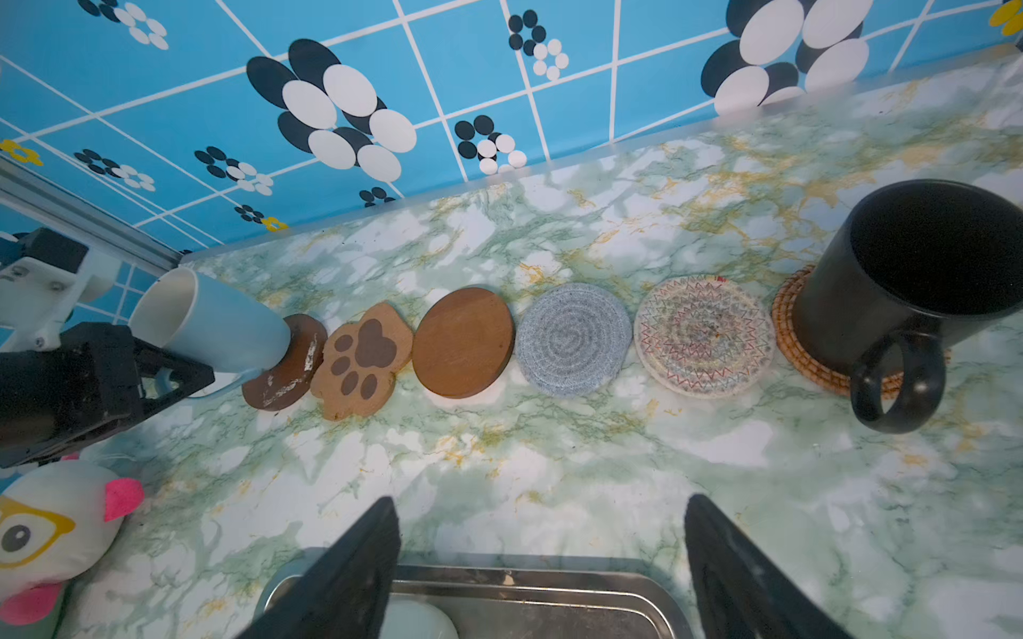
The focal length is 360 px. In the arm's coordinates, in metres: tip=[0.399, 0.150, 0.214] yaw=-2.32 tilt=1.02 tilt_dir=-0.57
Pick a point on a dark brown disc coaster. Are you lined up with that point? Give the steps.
Dark brown disc coaster: pixel (287, 365)
Going straight down, the gripper lands at: (607, 530)
Gap right in the image ≈ -0.352 m
Gap up in the image ≈ 0.153 m
Image right, in the arm's axes = (cos(yaw), sin(yaw)) = (cos(-2.32), sin(-2.32)) = (-0.681, -0.732)
Image up, in the arm's axes = (-sin(yaw), cos(yaw)) = (0.732, -0.681)
Move = gap right × image right + gap up × image up = -0.352 × (-0.681, -0.732) + 0.153 × (0.732, -0.681) = (0.352, 0.153) m
Target = tip + move = (0.399, 0.150) + (0.352, 0.153) = (0.751, 0.303) m
Length of the move = √(0.352² + 0.153²) = 0.384 m
Lined up (within 0.02 m)? 0.384 ≥ 0.02, so no
